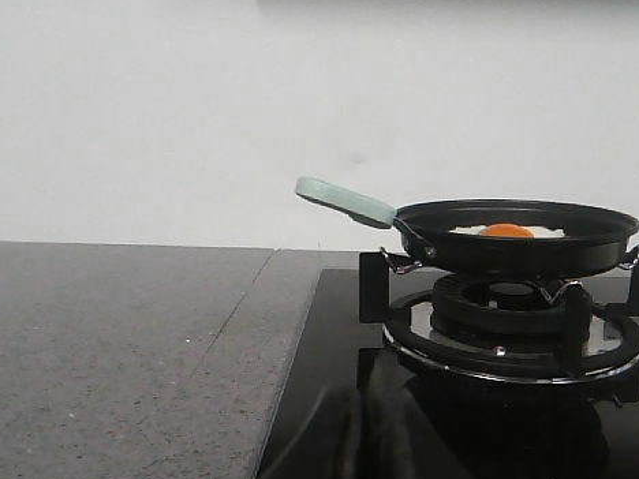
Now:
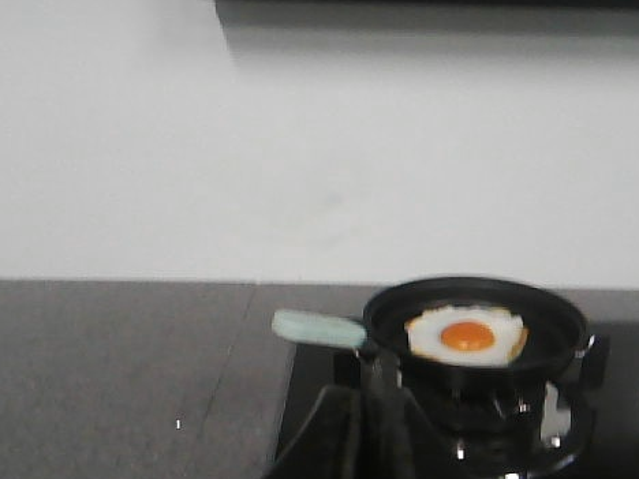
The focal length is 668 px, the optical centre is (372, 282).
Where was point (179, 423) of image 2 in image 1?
[188, 340]
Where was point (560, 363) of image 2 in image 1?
[614, 245]
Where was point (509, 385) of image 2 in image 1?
[558, 264]
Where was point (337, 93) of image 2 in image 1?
[363, 44]
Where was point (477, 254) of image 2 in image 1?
hidden
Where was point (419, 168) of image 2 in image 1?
[446, 125]
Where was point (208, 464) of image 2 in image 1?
[219, 369]
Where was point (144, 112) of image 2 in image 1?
[165, 63]
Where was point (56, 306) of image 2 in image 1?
[64, 259]
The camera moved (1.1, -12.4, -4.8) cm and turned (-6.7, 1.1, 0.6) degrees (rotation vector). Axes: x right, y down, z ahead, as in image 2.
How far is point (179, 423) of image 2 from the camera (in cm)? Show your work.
Same point in image 1: (188, 340)
Lens distortion: small
Corrected for the turn = (188, 340) rotated by (6.7, -1.1, -0.6) degrees = (175, 264)
Disparity in y = 264 − 423 = -159 px
Pixels from centre = 264 − 282 = -18 px
Depth = (focal length × move down − pixels from centre × move ahead) / disparity = (668 × (-12.4) − (-18) × (-4.8)) / (-159) = (-8283.2 − 86.4) / (-159) = -8369.6 / (-159) = 52.6 cm
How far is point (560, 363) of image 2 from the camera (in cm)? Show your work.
Same point in image 1: (614, 245)
Lens distortion: small
Corrected for the turn = (614, 245) rotated by (6.7, -1.1, -0.6) degrees = (602, 164)
Disparity in y = 164 − 363 = -199 px
Pixels from centre = 164 − 282 = -118 px
Depth = (focal length × move down − pixels from centre × move ahead) / disparity = (668 × (-12.4) − (-118) × (-4.8)) / (-199) = (-8283.2 − 566.4) / (-199) = -8849.6 / (-199) = 44.5 cm
